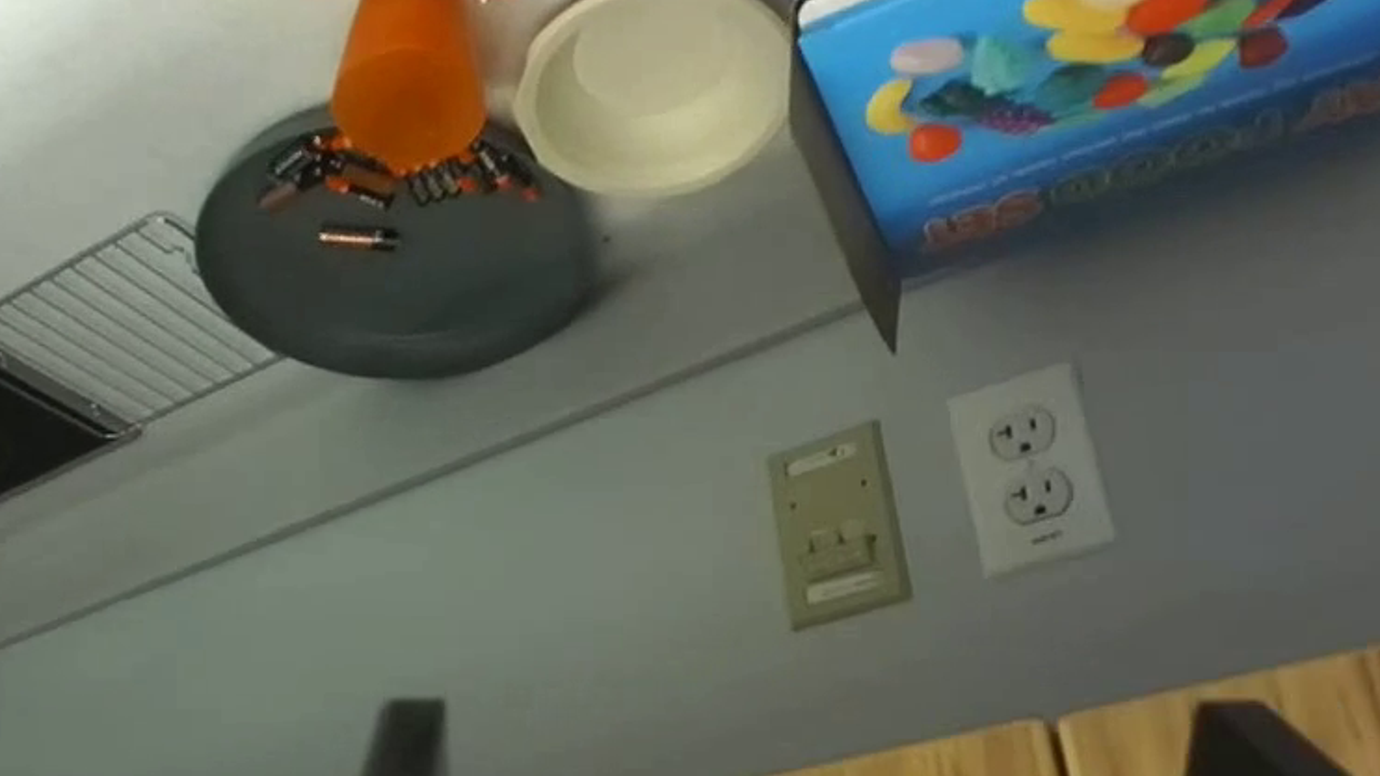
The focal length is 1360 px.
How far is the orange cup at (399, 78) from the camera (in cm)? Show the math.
Physical size ≈ 7.3 cm
Endpoints: (338, 71), (482, 89)
Size in the image = √((482 - 338)² + (89 - 71)²) = 145 px
Depth = focal length · physical size / size in the image = 1360 · 7.3 / 145 = 68.5 cm
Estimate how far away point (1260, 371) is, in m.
0.69
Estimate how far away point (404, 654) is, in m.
0.94
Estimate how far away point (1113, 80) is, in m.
0.59
